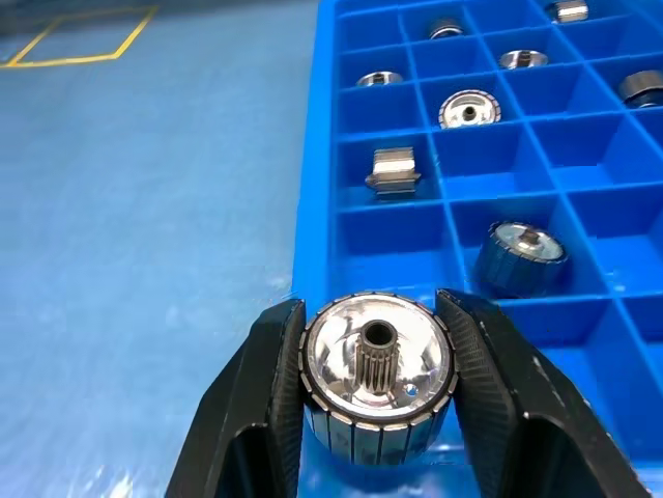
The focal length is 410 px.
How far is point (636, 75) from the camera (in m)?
0.235
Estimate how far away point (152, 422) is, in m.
0.194
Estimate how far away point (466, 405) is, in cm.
8.2
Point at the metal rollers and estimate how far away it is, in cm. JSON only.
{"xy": [378, 375], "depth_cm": 8.4}
